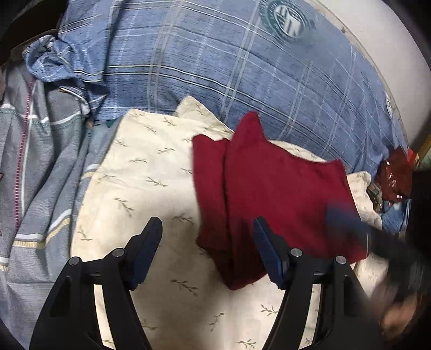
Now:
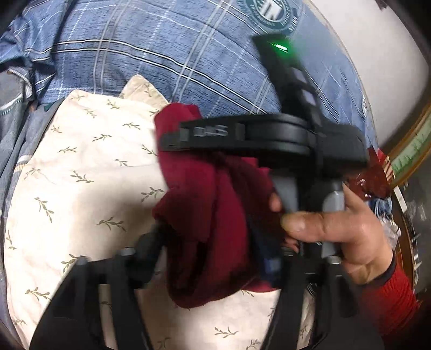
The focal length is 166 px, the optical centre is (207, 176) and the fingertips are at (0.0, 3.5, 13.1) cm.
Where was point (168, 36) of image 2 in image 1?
[211, 61]
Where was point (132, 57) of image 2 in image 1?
[181, 80]
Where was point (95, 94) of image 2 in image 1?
[151, 113]
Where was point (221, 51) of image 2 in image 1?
[257, 72]
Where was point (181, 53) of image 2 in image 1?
[224, 76]
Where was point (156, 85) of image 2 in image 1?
[206, 105]
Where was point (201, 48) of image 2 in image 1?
[240, 71]
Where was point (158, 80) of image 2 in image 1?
[207, 100]
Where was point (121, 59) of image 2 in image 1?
[172, 82]
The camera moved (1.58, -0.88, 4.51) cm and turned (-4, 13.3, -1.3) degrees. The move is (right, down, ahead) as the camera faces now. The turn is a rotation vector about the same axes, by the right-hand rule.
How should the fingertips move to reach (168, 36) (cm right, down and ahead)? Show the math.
Match in image 1: (211, 61)
Lens distortion: too large to triangulate
Depth ~ 18.3 cm
Right of the camera ~ -6.0 cm
Down from the camera ~ -21.6 cm
Offset = (right, down, depth) - fingertips = (-6.0, -21.6, 18.3) - (0.0, 3.5, 13.1) = (-6.0, -25.1, 5.2) cm
Between the fingers? no
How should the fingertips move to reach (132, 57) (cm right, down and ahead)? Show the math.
Match in image 1: (181, 80)
Lens distortion: too large to triangulate
Depth ~ 18.4 cm
Right of the camera ~ -11.4 cm
Down from the camera ~ -18.0 cm
Offset = (right, down, depth) - fingertips = (-11.4, -18.0, 18.4) - (0.0, 3.5, 13.1) = (-11.4, -21.5, 5.3) cm
Between the fingers? no
